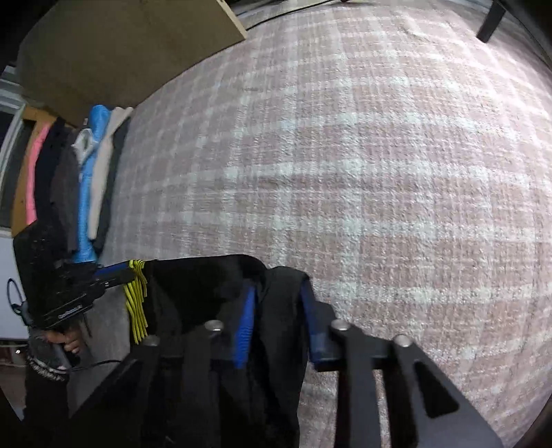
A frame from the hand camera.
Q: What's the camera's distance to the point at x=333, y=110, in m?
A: 0.154
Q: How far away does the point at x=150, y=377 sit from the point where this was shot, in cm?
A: 4.7
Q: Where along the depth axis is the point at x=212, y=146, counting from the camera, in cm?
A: 21.3
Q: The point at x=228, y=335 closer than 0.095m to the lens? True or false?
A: true
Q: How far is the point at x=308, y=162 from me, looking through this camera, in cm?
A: 16.0
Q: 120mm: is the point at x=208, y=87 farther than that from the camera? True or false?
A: true
